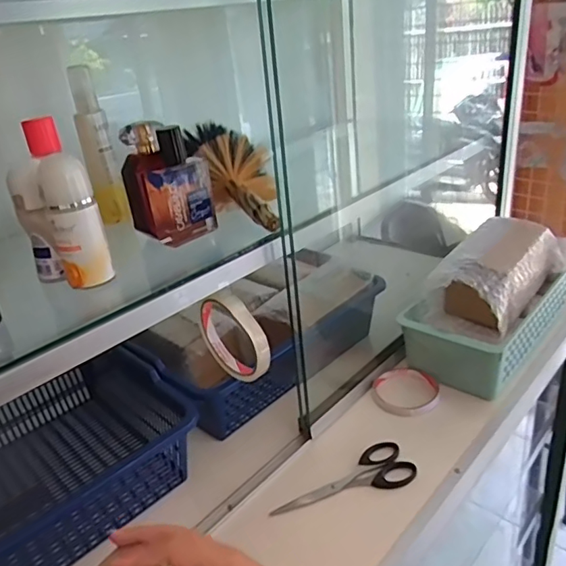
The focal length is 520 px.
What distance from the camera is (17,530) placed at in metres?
0.527

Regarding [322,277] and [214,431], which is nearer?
[214,431]

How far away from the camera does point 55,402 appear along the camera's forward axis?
2.302ft

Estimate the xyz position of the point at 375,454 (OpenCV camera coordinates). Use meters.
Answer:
(0.101, 0.186, 0.561)

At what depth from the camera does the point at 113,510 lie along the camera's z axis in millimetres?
537

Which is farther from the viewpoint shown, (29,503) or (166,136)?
(29,503)

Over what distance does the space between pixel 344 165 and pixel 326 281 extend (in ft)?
1.271

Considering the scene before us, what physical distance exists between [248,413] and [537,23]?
109.5 centimetres

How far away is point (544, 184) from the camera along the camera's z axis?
1.492 meters

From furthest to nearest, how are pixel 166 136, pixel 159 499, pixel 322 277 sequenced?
pixel 322 277
pixel 159 499
pixel 166 136

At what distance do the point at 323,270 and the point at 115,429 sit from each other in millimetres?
364

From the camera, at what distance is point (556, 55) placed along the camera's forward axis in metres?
1.150

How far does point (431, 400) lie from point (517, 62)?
0.501 metres

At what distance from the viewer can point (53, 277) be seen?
45.2cm

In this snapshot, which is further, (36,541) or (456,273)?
(456,273)

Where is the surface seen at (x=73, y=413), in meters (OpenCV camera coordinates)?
(-0.274, 0.172, 0.679)

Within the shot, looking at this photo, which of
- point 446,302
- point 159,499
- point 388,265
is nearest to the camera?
point 159,499

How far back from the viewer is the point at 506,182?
0.854 metres

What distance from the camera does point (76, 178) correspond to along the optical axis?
1.348 feet

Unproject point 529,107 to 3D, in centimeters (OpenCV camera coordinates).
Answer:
(71.1, -50.5, 149.0)

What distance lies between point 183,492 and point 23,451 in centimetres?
21.8

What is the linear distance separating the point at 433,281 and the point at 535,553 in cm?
84.8

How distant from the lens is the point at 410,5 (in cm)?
170.9
